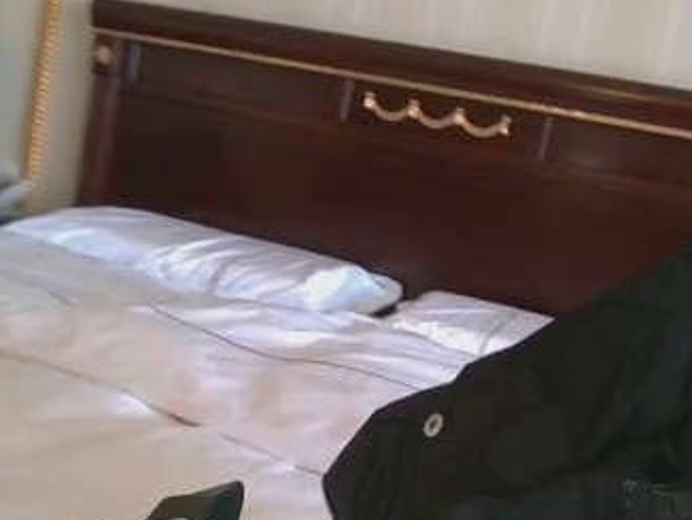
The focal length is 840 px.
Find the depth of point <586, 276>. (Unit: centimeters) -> 181.5 centimeters
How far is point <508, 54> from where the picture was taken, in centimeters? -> 190.9 centimeters
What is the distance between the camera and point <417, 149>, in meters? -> 1.952 meters
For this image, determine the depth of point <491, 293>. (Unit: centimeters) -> 190.5 centimeters
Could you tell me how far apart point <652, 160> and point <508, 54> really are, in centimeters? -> 41.2 centimeters
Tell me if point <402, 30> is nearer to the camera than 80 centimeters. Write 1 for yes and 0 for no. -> 0
